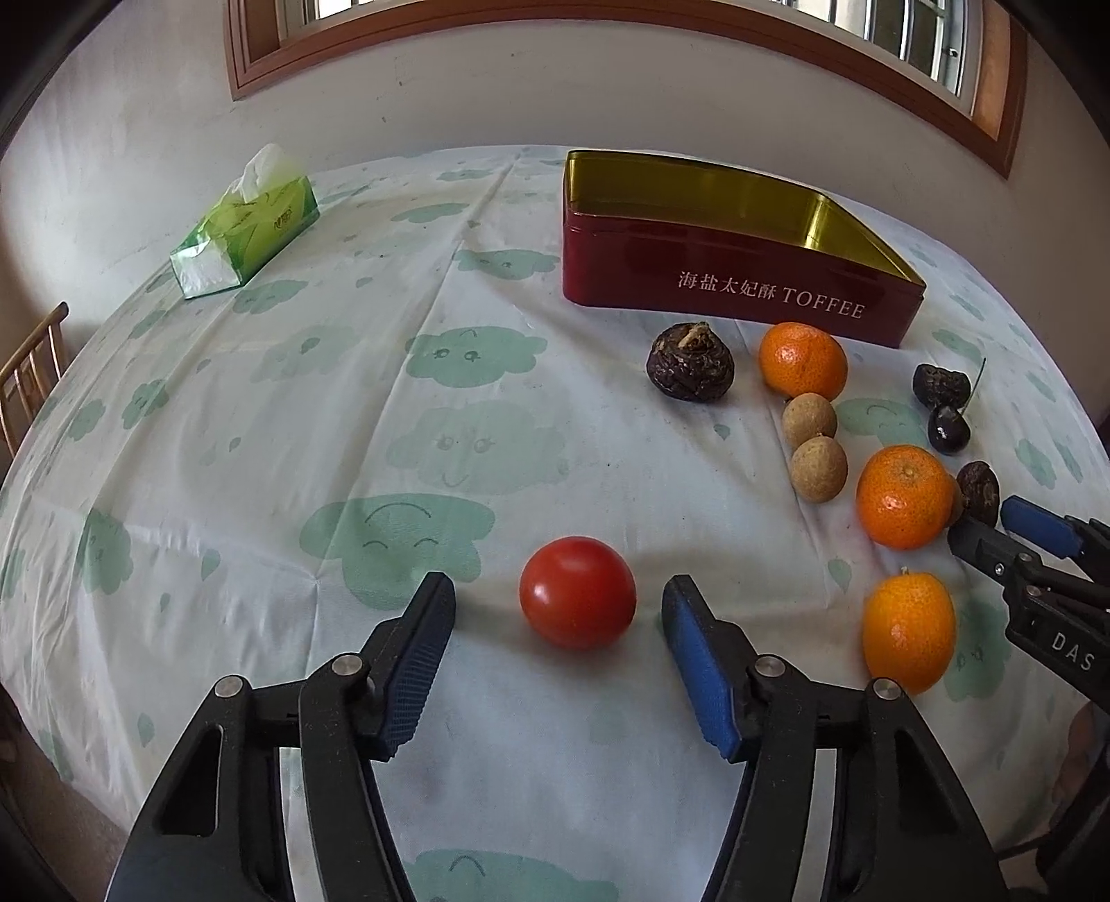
### pos of the green tissue pack relative to cam, x right, y down, z forward, in m
(-0.259, -0.200, 0.237)

